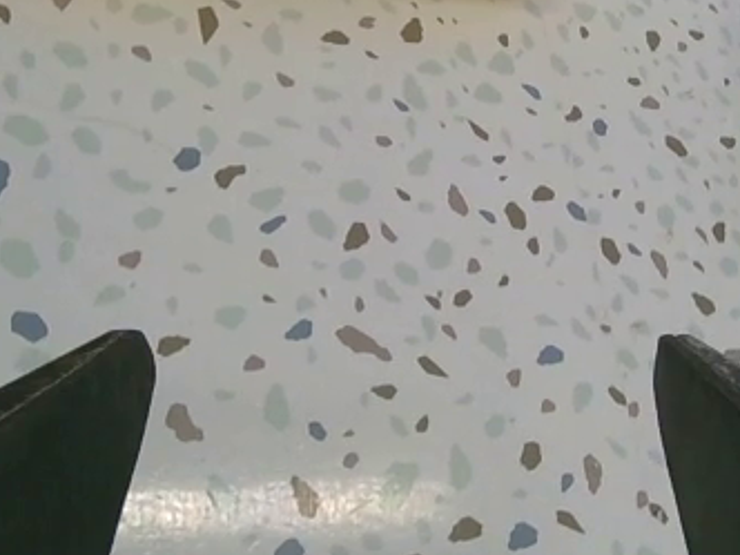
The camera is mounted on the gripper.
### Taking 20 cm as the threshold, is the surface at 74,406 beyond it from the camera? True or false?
False.

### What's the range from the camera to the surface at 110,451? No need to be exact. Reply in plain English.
14 cm from the camera.

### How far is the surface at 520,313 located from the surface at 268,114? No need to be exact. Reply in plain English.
Looks like 18 cm.

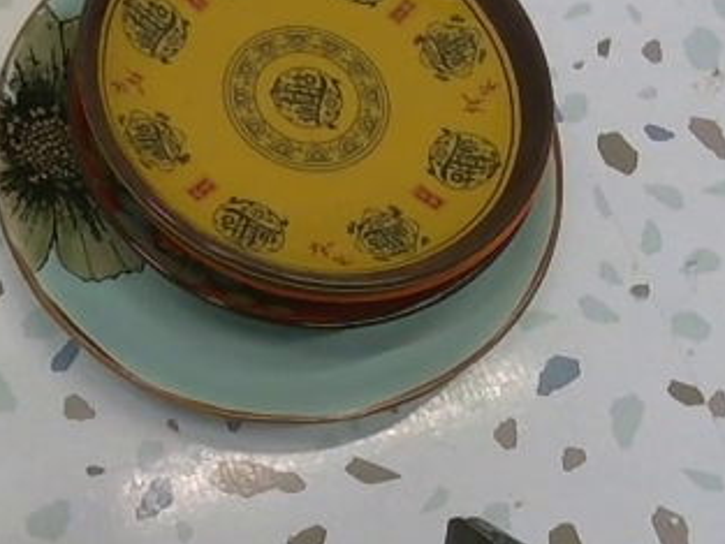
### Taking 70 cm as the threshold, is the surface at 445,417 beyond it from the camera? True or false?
False.

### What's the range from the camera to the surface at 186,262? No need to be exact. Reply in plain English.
27 cm from the camera.

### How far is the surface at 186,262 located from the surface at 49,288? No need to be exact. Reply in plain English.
Looks like 5 cm.

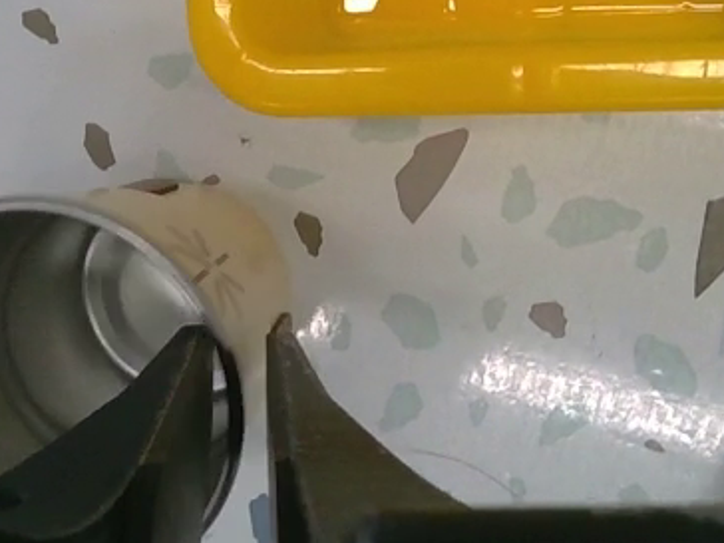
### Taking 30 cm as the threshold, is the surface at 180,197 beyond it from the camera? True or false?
False.

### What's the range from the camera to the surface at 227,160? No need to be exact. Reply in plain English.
21 cm from the camera.

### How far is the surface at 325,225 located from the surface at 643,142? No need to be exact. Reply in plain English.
Looks like 8 cm.

